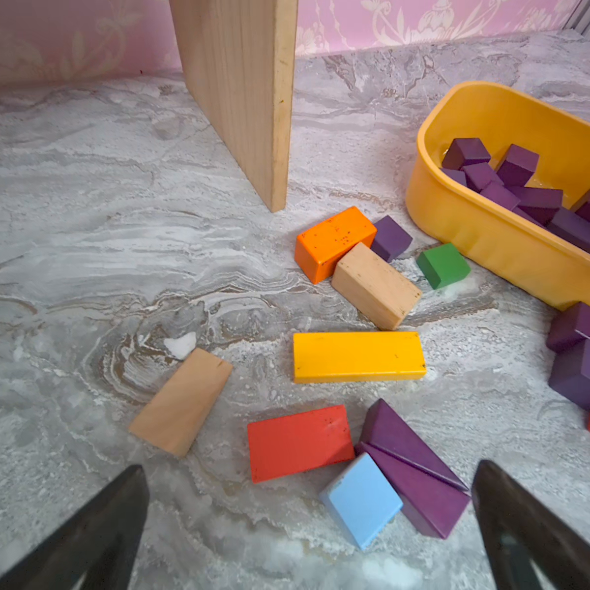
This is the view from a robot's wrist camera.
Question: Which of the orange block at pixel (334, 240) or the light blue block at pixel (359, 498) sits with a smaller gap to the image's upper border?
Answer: The orange block.

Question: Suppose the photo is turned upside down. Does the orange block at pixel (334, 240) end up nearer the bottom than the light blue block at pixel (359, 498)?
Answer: Yes.

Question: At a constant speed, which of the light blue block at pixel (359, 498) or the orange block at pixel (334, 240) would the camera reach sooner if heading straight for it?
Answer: The light blue block.

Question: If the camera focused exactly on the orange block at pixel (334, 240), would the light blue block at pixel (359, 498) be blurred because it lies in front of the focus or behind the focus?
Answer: In front of the focus.

